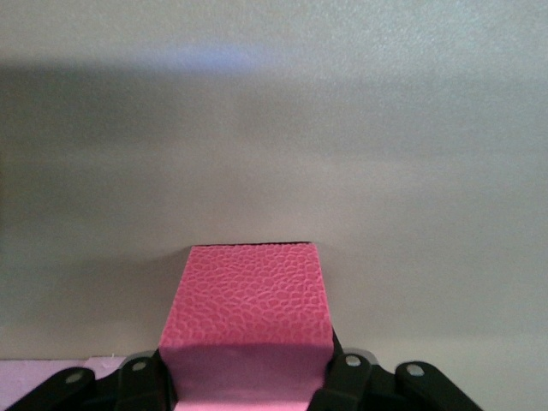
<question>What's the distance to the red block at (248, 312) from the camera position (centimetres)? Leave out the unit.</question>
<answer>12.4</answer>
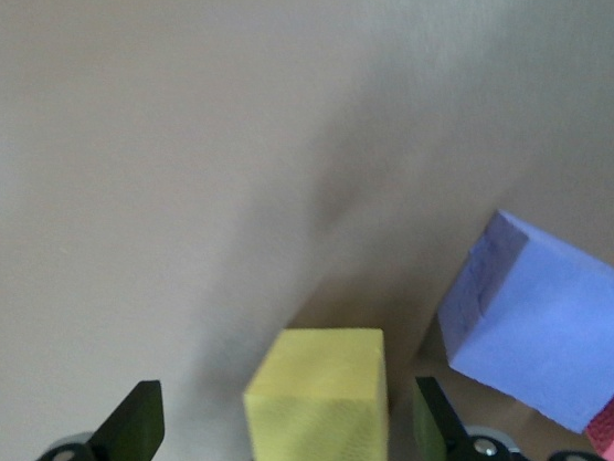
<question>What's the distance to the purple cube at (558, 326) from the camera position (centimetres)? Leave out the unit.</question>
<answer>15.8</answer>
